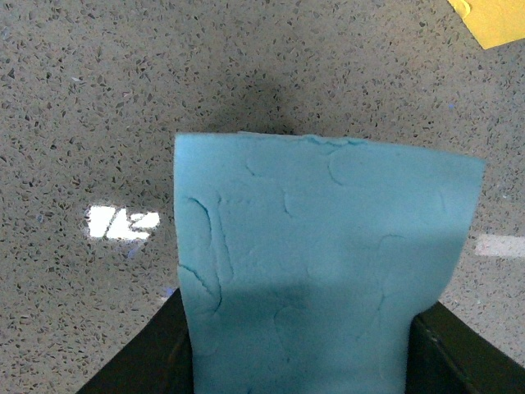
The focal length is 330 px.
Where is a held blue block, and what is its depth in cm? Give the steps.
Location: (328, 246)
Opposite edges: (179, 263), (456, 263)
Size in pixels = 456 - 179 = 277 px
True size ≈ 5.9 cm
Distance from the camera = focal length * true size / size in pixels = 330 * 5.9 / 277 = 7.0 cm
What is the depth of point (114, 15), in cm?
15.6
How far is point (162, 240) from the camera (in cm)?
17.8
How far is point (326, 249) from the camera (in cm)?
6.6
